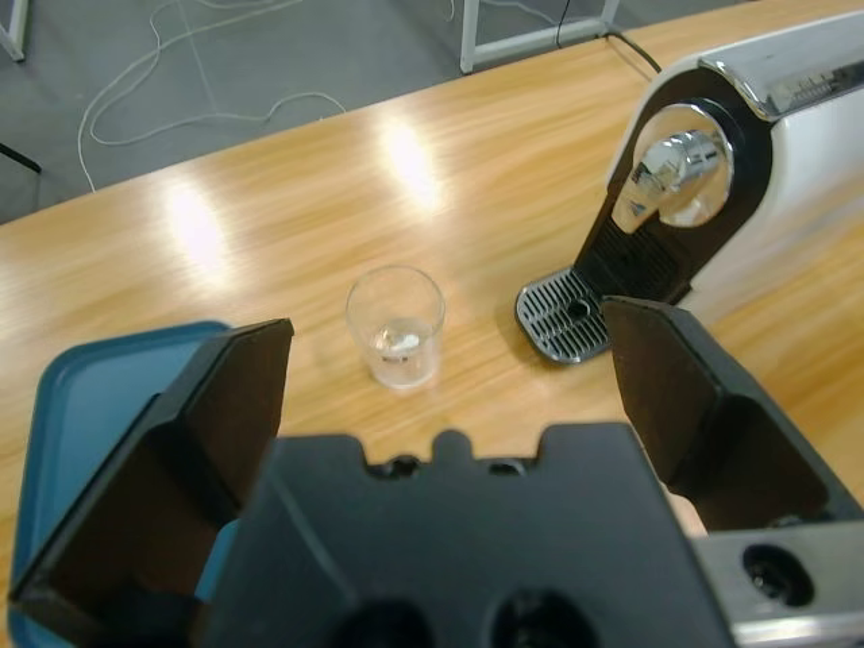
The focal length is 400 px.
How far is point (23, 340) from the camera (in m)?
0.36
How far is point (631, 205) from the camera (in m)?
0.23
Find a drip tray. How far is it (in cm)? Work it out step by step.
Pixel: (559, 316)
Endpoints: (545, 278), (580, 362)
Apparent size = sqrt((580 - 545)^2 + (362 - 278)^2) = 91 px
Actual size ≈ 8.3 cm
Depth = focal length * actual size / apparent size = 400 * 8.3 / 91 = 36.5 cm
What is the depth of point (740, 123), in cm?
18.7
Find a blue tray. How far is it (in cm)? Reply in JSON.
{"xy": [91, 392], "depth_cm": 33.6}
